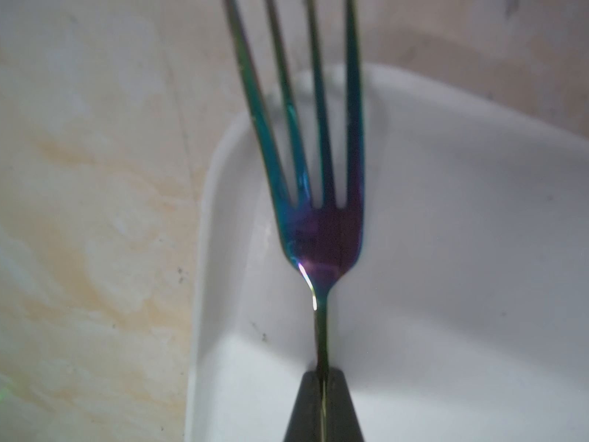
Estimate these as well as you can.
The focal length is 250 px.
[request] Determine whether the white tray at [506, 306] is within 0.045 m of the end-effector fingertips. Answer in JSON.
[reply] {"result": false}
